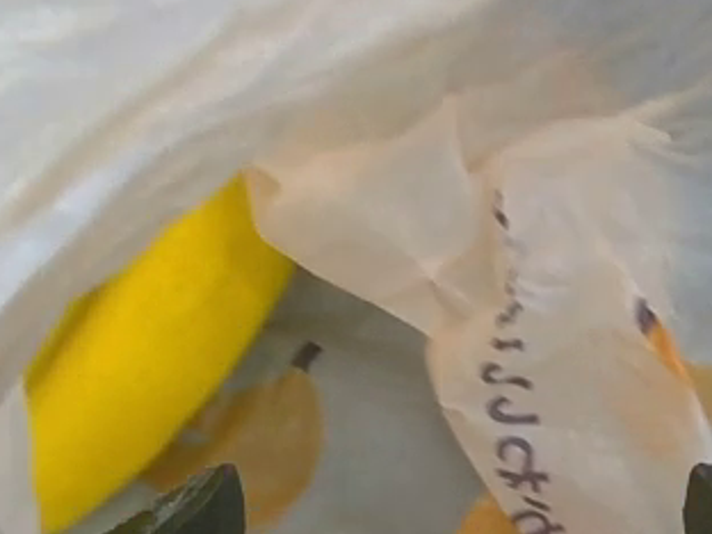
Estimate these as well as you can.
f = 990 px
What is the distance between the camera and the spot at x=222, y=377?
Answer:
0.233 m
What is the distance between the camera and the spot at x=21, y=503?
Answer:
0.211 m
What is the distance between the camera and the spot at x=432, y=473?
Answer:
0.223 m
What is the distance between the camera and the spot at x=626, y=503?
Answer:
0.192 m
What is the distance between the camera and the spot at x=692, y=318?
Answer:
0.210 m
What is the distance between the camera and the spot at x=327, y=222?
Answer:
0.205 m
